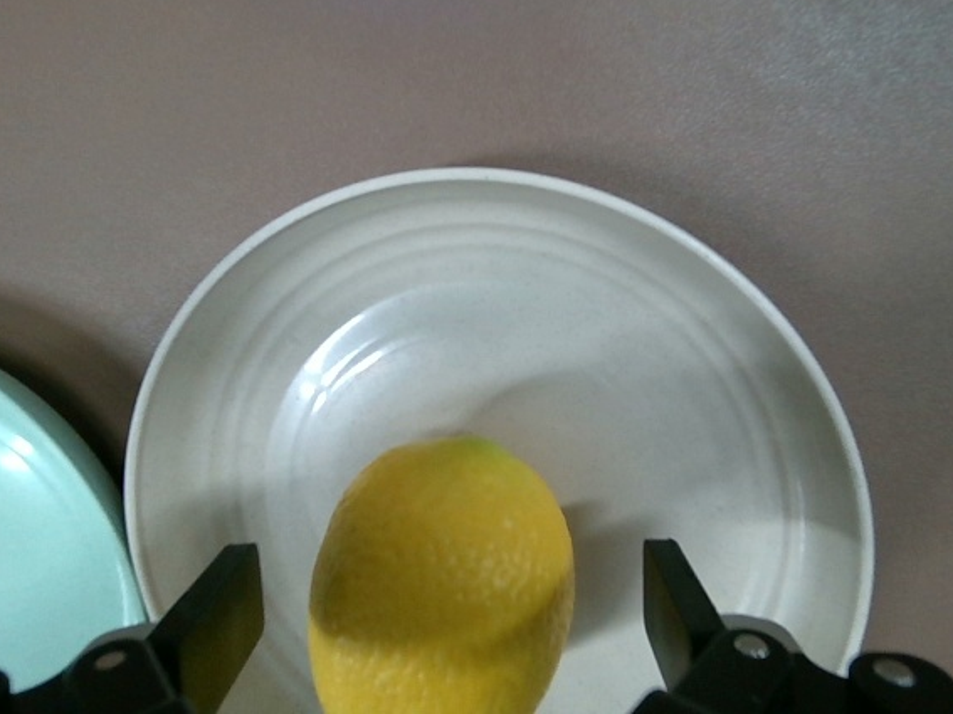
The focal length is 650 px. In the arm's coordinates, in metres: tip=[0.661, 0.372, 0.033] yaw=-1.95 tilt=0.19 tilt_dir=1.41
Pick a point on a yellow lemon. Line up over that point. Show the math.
Yellow lemon: pixel (444, 582)
Going straight down, the gripper lands at: (453, 550)
Error right in the picture ≈ 0.005 m
Error up in the picture ≈ 0.011 m, ignoring height (the point only appears below the landing spot because of the viewpoint)
Picture right, in the arm's axes = (cos(yaw), sin(yaw)) = (cos(-1.95), sin(-1.95)) = (-0.370, -0.929)
Picture up, in the arm's axes = (-sin(yaw), cos(yaw)) = (0.929, -0.370)
Move = error right · picture right + error up · picture up = 0.005 · (-0.370, -0.929) + 0.011 · (0.929, -0.370) = (0.008, -0.009) m
New position = tip + move = (0.661, 0.372) + (0.008, -0.009) = (0.669, 0.363) m
Length of the move = √(0.008² + (-0.009)²) = 0.012 m
Lined up already (within 0.02 m)? 0.012 < 0.02, so yes
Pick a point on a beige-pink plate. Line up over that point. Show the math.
Beige-pink plate: pixel (627, 345)
Going straight down, the gripper lands at: (453, 550)
Error right in the picture ≈ 0.042 m
Error up in the picture ≈ 0.049 m
Picture right, in the arm's axes = (cos(yaw), sin(yaw)) = (cos(-1.95), sin(-1.95)) = (-0.370, -0.929)
Picture up, in the arm's axes = (-sin(yaw), cos(yaw)) = (0.929, -0.370)
Move = error right · picture right + error up · picture up = 0.042 · (-0.370, -0.929) + 0.049 · (0.929, -0.370) = (0.030, -0.057) m
New position = tip + move = (0.661, 0.372) + (0.030, -0.057) = (0.691, 0.315) m
Length of the move = √(0.030² + (-0.057)²) = 0.064 m
Lined up already (within 0.02 m)? 0.064 ≥ 0.02, so no
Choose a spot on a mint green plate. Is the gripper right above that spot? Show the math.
Mint green plate: pixel (22, 531)
Going straight down, the gripper lands at: (453, 550)
Error right in the picture ≈ -0.157 m
Error up in the picture ≈ -0.022 m, ignoring height (the point only appears above the landing spot because of the viewpoint)
Picture right, in the arm's axes = (cos(yaw), sin(yaw)) = (cos(-1.95), sin(-1.95)) = (-0.370, -0.929)
Picture up, in the arm's axes = (-sin(yaw), cos(yaw)) = (0.929, -0.370)
Move = error right · picture right + error up · picture up = -0.157 · (-0.370, -0.929) + (-0.022) · (0.929, -0.370) = (0.038, 0.154) m
New position = tip + move = (0.661, 0.372) + (0.038, 0.154) = (0.699, 0.526) m
Length of the move = √(0.038² + 0.154²) = 0.159 m
Lined up (within 0.02 m)? 0.159 ≥ 0.02, so no
